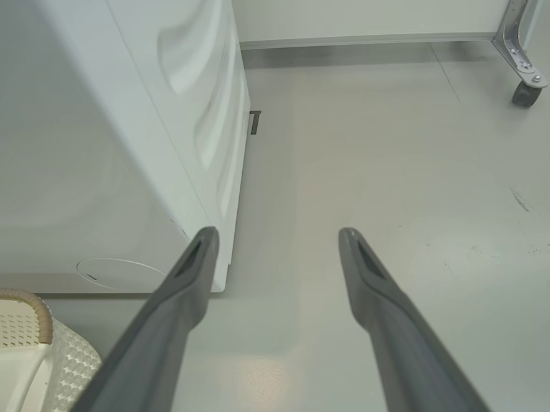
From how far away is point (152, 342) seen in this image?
6.2 centimetres

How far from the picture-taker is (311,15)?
0.661m

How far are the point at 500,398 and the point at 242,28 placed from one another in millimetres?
777

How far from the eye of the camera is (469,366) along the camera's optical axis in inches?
13.60

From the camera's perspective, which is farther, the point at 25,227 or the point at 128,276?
the point at 128,276

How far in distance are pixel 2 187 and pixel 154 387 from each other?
9.96 inches

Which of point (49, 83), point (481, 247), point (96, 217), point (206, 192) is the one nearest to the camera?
point (49, 83)

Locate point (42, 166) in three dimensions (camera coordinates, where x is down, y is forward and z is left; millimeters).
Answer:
(-27, 204, 161)

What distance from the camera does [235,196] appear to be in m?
0.481

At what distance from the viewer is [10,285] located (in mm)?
390

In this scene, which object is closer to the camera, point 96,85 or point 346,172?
point 96,85

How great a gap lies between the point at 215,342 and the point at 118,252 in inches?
6.71

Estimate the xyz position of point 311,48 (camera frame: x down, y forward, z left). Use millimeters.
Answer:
(-428, 829, -98)

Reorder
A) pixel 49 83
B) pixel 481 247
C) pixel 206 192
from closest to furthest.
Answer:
1. pixel 49 83
2. pixel 206 192
3. pixel 481 247

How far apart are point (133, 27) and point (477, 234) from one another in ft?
1.618

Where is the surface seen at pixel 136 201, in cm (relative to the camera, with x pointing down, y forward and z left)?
(-0.3, 23.7, 10.9)

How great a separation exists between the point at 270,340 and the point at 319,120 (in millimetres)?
442

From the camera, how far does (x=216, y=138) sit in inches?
15.04

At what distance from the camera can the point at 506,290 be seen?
397 millimetres

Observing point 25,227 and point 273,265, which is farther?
point 273,265

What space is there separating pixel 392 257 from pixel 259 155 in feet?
0.984

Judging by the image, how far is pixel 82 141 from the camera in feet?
0.611

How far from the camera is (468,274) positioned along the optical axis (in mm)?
415
